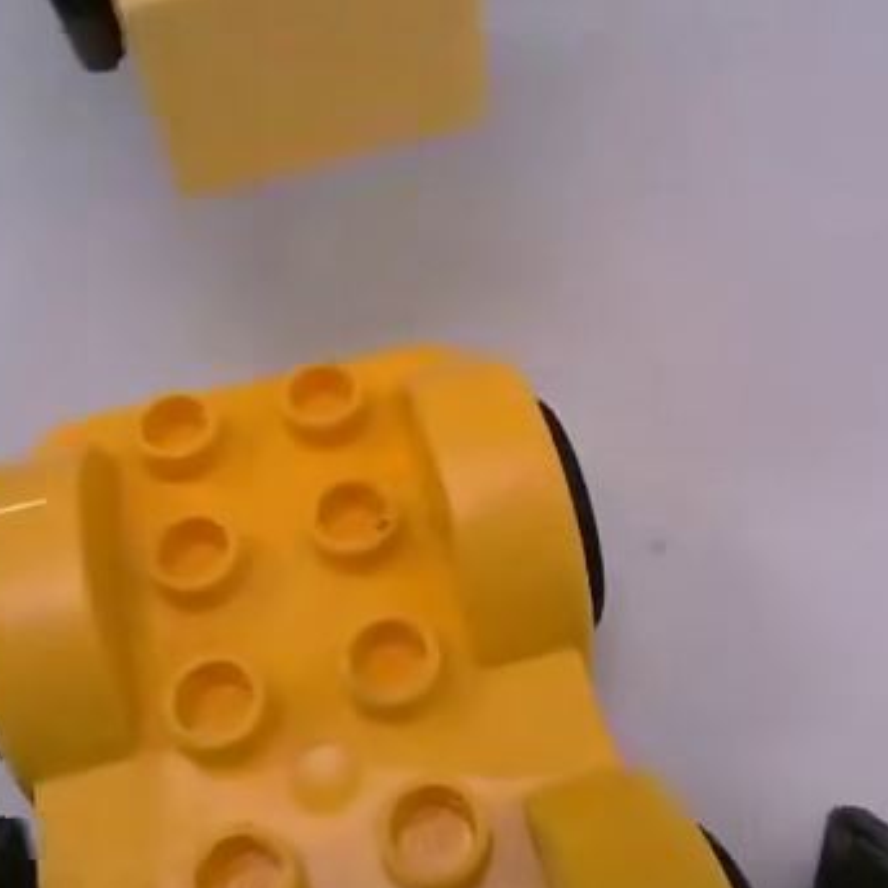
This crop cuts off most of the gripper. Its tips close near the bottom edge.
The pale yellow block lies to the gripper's left.
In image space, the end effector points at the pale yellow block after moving up.
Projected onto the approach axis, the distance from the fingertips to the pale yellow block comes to 3.2 centimeters.
